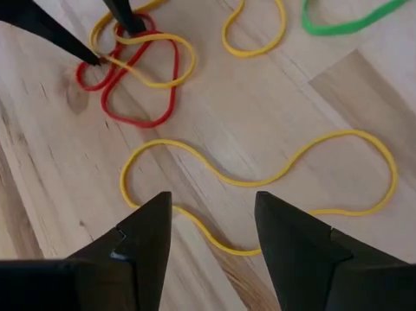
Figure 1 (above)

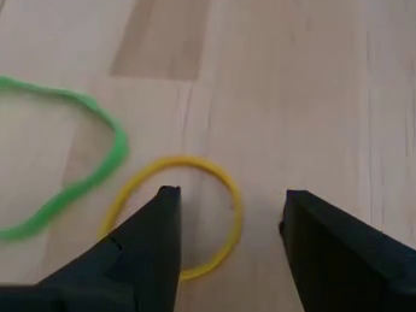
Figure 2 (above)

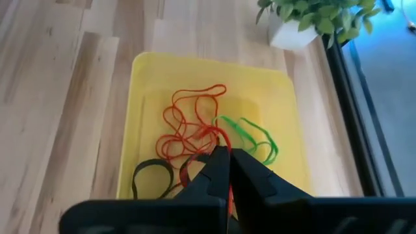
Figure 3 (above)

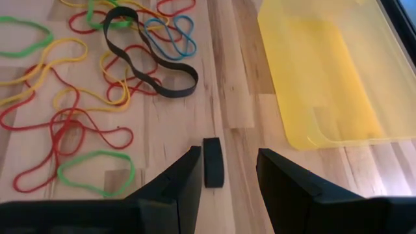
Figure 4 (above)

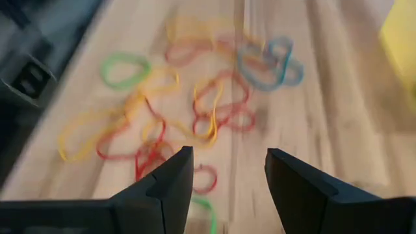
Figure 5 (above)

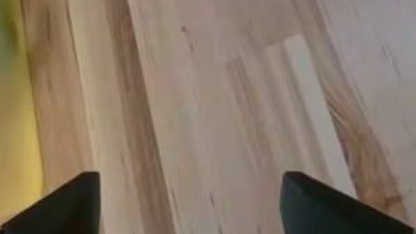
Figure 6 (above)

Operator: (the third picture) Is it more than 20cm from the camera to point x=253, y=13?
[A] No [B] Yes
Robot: [B]
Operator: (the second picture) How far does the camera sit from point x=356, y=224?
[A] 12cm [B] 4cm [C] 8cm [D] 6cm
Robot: [C]
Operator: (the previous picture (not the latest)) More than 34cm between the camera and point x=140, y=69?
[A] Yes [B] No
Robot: [B]
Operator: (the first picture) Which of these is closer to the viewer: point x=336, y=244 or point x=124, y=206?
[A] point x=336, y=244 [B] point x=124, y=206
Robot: [A]
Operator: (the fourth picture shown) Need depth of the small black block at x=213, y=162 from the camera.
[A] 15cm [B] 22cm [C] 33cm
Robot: [B]
